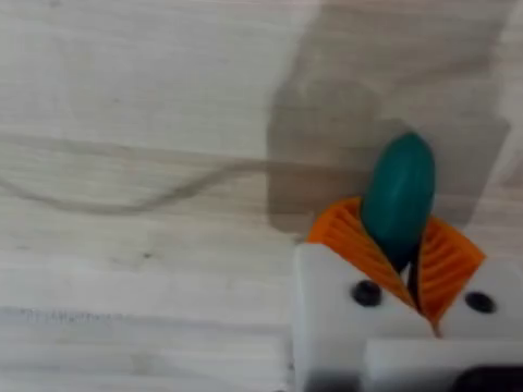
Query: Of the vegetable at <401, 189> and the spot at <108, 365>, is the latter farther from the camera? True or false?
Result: True
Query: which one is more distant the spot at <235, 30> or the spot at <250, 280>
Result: The spot at <250, 280>
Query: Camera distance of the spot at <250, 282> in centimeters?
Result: Approximately 24.3 centimeters
